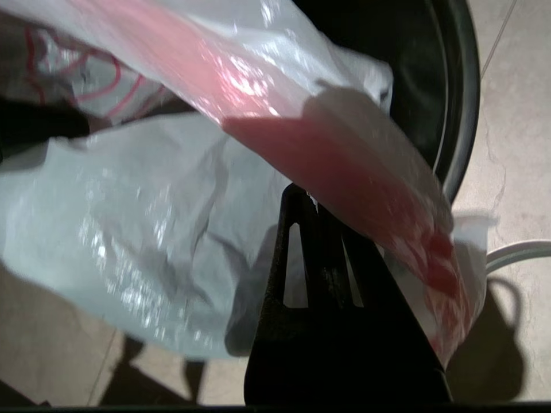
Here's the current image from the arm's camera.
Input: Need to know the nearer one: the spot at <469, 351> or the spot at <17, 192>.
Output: spot at <17, 192>
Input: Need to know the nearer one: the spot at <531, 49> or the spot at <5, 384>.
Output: spot at <531, 49>
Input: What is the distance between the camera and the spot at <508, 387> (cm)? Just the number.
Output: 38.6
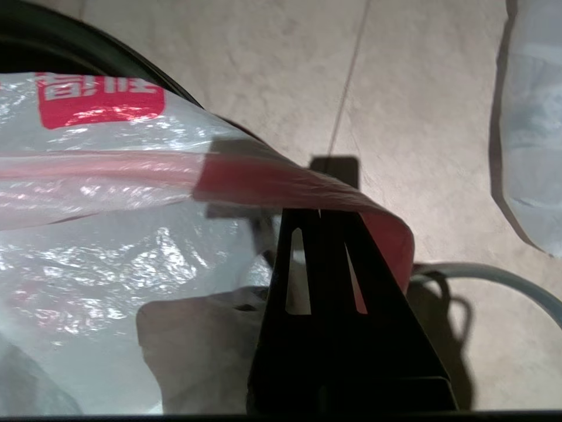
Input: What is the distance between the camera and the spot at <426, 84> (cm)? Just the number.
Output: 36.4
